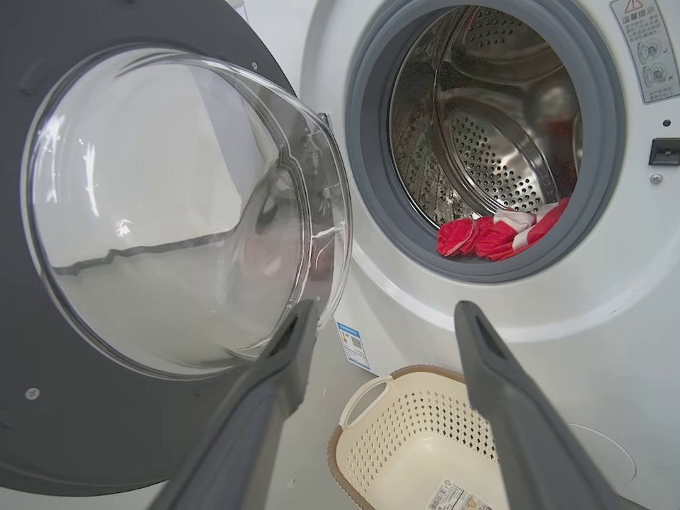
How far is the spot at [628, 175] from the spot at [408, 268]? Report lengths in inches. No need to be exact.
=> 12 in
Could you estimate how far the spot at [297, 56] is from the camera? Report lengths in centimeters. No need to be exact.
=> 45 cm
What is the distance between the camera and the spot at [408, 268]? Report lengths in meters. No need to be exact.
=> 0.51 m
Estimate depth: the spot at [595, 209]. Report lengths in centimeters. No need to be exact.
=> 29 cm
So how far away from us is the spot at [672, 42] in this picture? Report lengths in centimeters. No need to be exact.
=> 21 cm
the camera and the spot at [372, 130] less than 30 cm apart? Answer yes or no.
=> no
